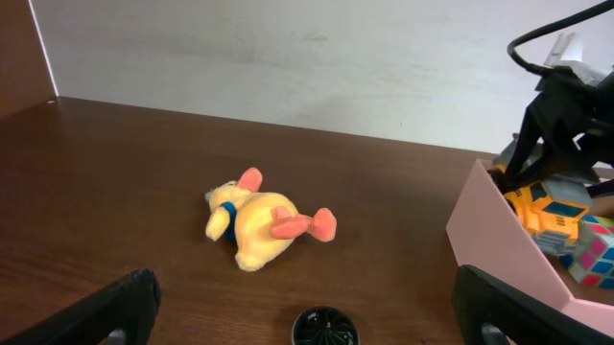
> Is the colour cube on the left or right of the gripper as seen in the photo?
right
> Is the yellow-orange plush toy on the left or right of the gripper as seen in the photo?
left
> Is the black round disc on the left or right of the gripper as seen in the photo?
right
